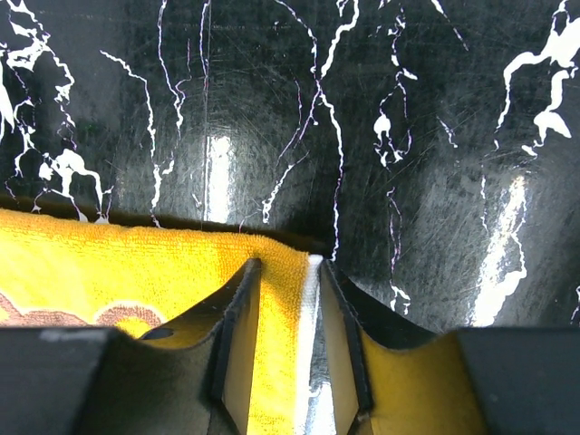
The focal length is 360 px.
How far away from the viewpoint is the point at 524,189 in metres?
0.130

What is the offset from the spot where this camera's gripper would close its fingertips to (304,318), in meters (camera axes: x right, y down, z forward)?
(0.007, 0.022, 0.004)

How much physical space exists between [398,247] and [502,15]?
8.7 centimetres

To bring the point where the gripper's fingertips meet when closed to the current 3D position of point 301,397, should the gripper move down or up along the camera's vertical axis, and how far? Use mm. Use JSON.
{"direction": "down", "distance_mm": 65}

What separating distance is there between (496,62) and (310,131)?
0.067m

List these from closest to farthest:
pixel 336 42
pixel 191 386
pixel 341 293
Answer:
pixel 191 386
pixel 341 293
pixel 336 42

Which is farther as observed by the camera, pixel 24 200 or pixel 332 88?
pixel 24 200

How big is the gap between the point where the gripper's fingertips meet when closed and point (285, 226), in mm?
17

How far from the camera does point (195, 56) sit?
0.438ft

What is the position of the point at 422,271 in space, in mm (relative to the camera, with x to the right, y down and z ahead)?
(53, 21, 146)

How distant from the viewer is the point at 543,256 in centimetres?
13.7

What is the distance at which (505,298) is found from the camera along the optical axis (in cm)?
14.4

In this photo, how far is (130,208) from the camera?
0.520 ft

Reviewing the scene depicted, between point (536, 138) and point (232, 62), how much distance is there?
0.371 ft

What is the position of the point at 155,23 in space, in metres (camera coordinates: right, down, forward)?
(-0.052, -0.074, 0.132)

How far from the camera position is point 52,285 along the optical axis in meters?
0.166

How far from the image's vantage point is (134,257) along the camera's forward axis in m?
0.156

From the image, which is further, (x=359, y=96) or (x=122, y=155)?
(x=122, y=155)

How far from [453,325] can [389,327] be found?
9.1 cm

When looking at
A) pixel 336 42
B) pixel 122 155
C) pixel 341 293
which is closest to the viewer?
pixel 341 293

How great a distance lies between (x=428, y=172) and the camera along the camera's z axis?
0.438ft

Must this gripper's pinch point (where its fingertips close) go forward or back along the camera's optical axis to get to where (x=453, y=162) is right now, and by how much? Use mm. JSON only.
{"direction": "back", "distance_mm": 18}

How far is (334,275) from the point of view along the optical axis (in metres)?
0.121

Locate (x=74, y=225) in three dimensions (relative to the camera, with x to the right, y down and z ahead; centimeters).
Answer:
(-9.9, 0.2, 15.9)

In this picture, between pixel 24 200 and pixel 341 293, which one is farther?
pixel 24 200

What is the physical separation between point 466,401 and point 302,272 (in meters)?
0.115

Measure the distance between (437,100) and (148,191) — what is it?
0.399 ft
